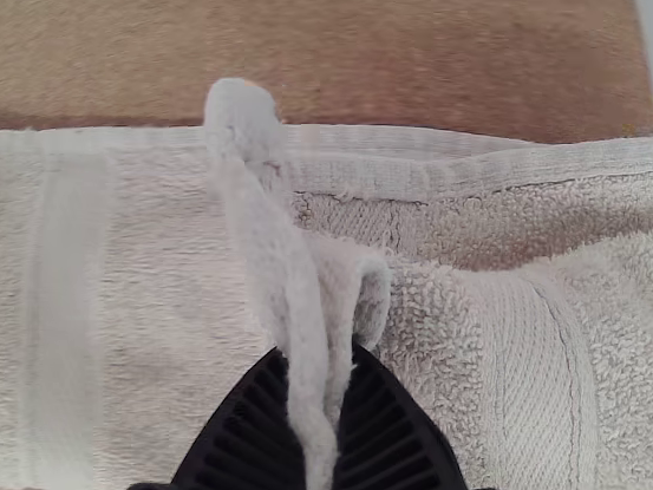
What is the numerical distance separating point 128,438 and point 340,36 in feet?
0.46

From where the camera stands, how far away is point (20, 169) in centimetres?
19.3

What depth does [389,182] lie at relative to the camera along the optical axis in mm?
189

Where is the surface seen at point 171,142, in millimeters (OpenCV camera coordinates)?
(-47, -32, 193)

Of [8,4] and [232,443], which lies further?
[8,4]

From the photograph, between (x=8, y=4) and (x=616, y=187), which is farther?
(x=8, y=4)

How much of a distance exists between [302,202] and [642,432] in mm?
121

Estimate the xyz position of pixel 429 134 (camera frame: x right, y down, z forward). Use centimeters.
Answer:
(3.1, -3.4, 19.5)

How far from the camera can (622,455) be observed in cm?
15.7

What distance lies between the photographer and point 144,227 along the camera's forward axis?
7.46 inches

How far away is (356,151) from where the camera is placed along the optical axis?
192 mm

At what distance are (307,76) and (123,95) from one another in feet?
0.20

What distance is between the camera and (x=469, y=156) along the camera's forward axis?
19.2cm

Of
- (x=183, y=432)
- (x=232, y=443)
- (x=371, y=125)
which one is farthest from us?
(x=371, y=125)

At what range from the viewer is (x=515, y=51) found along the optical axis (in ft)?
0.65

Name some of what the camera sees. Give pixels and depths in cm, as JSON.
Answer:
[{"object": "towel", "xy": [168, 269], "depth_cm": 18.6}]

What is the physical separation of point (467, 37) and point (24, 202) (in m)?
0.15

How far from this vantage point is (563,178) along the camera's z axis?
18.5cm
